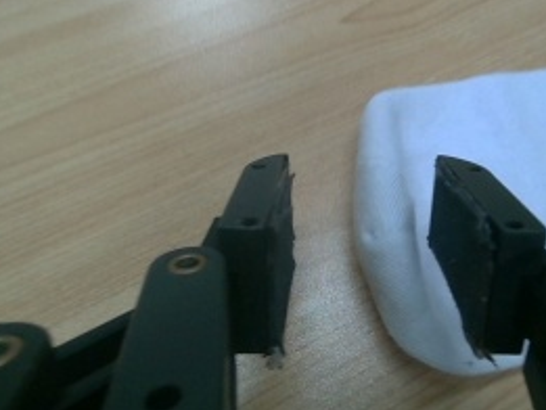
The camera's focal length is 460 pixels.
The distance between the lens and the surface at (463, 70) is 5.7 in.
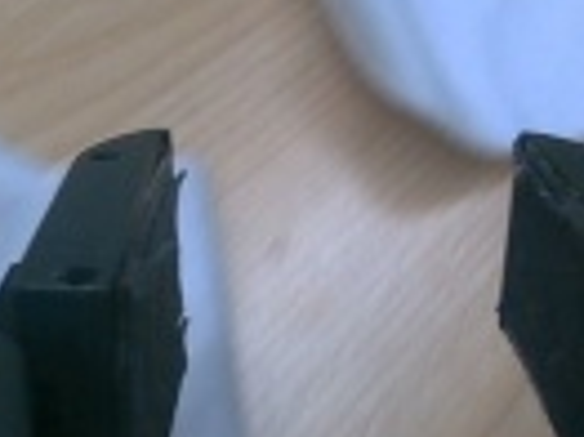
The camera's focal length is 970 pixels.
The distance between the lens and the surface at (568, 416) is 3.7 in.
